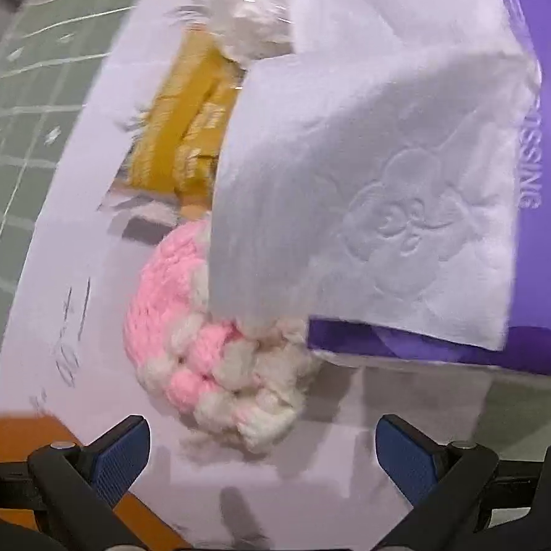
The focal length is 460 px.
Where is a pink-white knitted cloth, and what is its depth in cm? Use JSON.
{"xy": [241, 379], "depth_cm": 15.8}
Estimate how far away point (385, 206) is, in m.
0.09
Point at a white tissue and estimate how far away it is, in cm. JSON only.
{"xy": [368, 184], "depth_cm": 8.7}
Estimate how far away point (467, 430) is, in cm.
15.4
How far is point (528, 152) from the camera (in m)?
0.08
